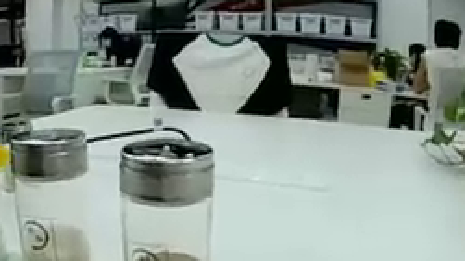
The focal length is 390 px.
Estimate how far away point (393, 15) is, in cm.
413.7
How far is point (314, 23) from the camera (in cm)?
449.7
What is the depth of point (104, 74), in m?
3.643
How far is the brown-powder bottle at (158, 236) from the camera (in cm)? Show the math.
Real span ≈ 4.9 cm
Edge pixels: (123, 236), (210, 236)
Span in the image = 210 - 123 = 87 px
Depth = focal length * real span / span in the image = 390 * 4.9 / 87 = 22.0 cm
